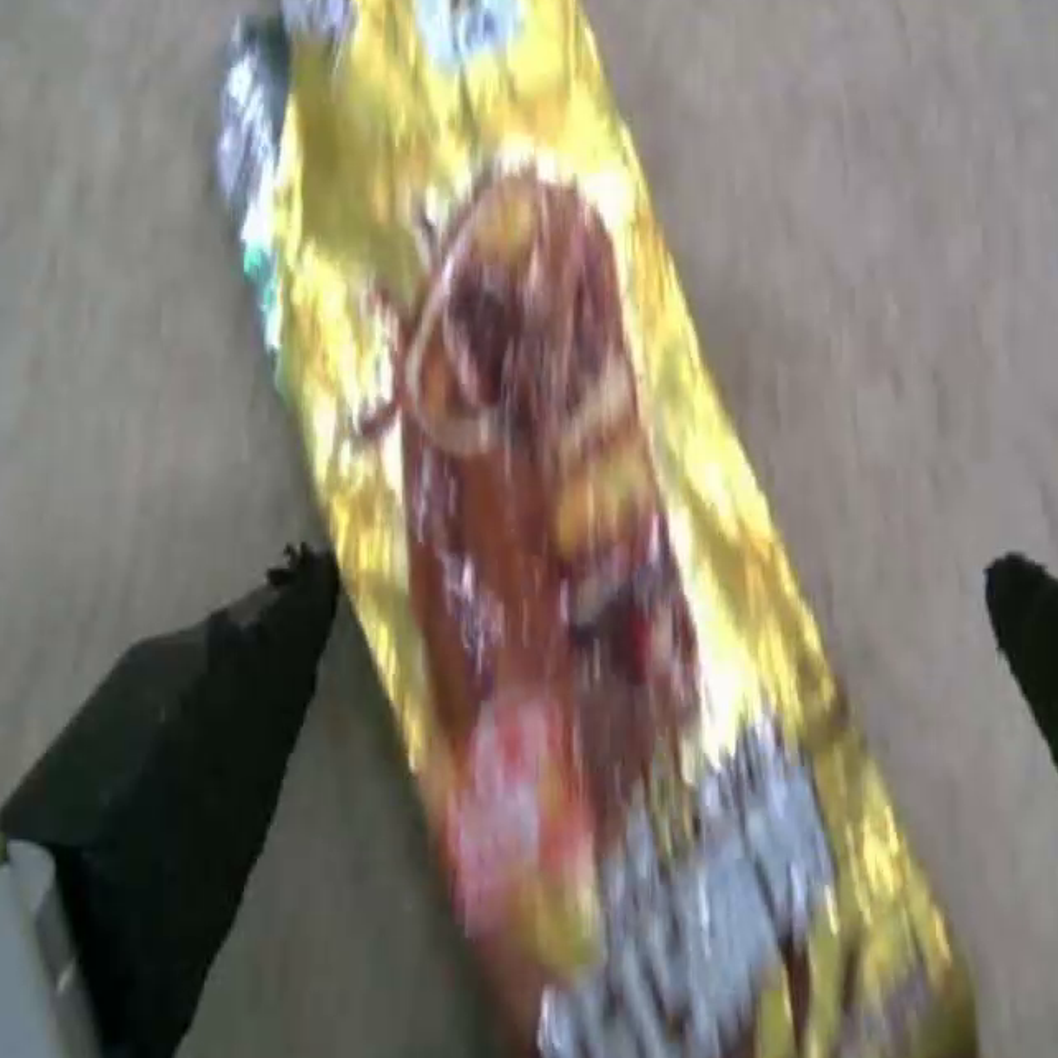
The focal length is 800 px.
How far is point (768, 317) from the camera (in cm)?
16.6
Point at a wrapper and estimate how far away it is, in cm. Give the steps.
Pixel: (569, 646)
Endpoints: (368, 646), (761, 488)
Size in pixels = √((761 − 368)² + (646 − 488)²) = 424 px
Physical size ≈ 6.5 cm
Depth = focal length × physical size / size in pixels = 800 × 6.5 / 424 = 12.3 cm
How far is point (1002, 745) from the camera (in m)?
0.153
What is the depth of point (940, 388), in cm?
17.6
